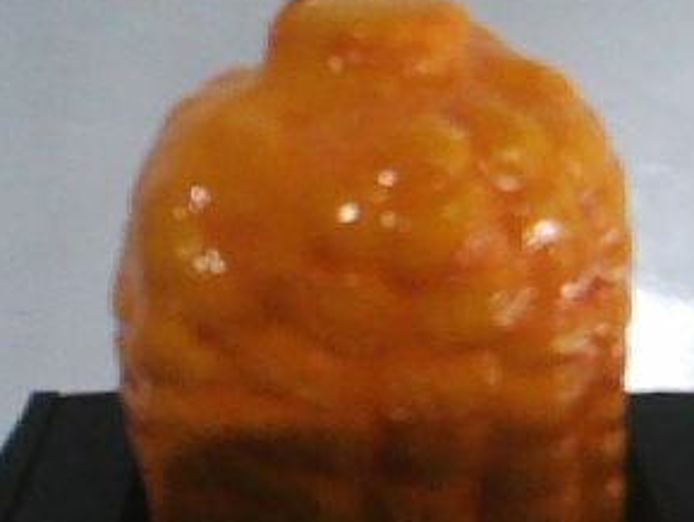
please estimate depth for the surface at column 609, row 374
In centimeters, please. That's 9 centimeters.
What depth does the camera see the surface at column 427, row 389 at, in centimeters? Close to 9 centimeters.
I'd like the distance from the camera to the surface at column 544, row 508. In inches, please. Depth: 4 inches.
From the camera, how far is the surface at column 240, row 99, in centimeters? About 9 centimeters from the camera.
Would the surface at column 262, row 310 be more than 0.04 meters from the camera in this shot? yes
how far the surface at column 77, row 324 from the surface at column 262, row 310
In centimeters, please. 13 centimeters
